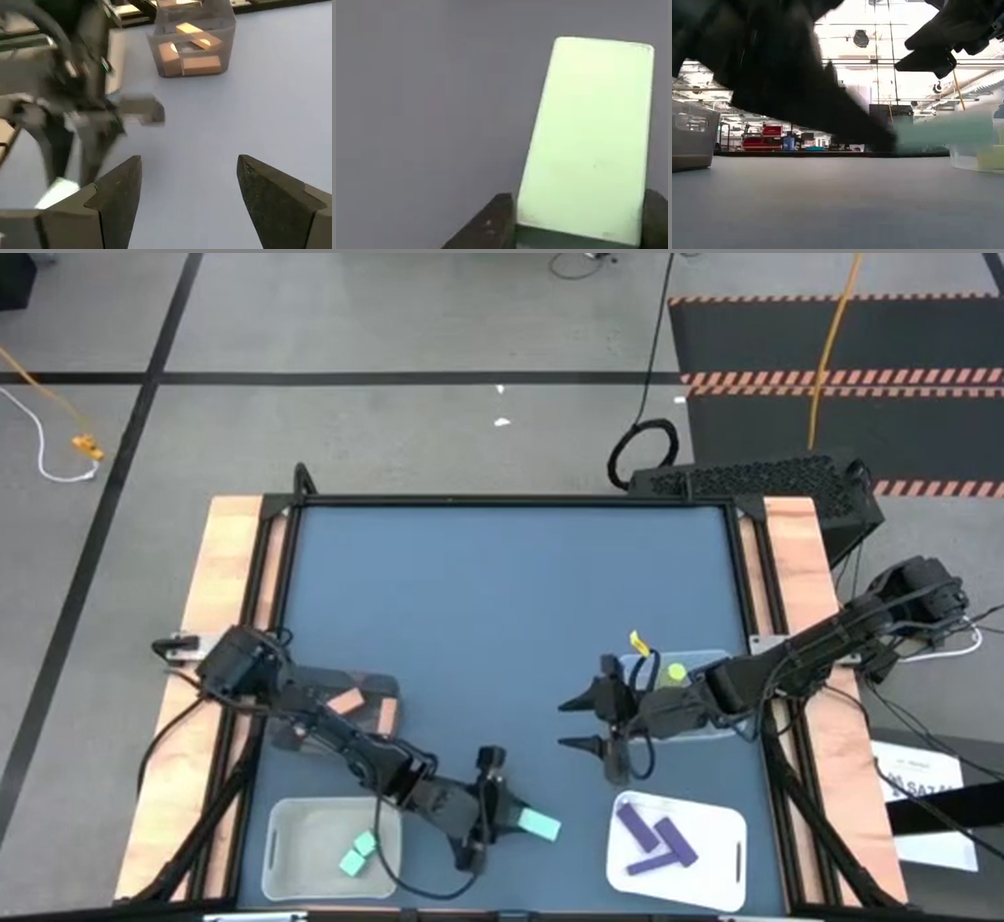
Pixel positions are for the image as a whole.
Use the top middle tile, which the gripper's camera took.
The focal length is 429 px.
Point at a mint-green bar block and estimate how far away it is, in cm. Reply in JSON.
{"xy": [585, 136], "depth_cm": 10.5}
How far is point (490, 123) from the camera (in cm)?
14.3
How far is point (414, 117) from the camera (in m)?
0.145
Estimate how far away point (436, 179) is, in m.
0.132
